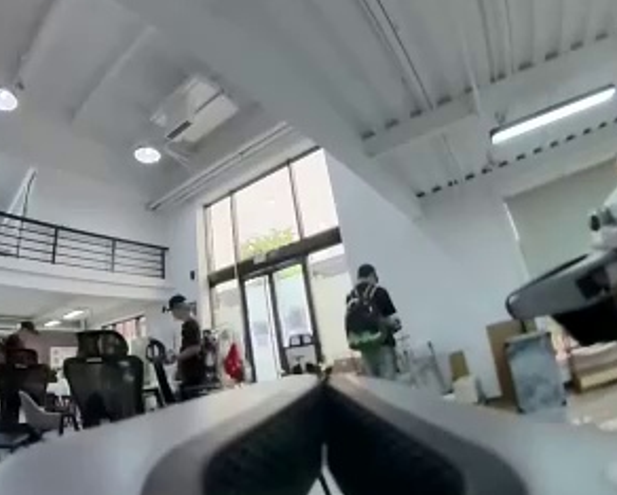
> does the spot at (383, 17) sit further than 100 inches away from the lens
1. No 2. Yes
1. No
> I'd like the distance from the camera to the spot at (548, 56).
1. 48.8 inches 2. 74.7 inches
2. 74.7 inches
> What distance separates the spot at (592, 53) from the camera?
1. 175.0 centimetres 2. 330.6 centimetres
1. 175.0 centimetres
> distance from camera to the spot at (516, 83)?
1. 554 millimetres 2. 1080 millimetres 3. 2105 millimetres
3. 2105 millimetres
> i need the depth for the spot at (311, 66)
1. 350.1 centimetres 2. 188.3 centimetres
2. 188.3 centimetres
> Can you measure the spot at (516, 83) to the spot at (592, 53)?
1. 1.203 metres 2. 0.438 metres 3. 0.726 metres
3. 0.726 metres
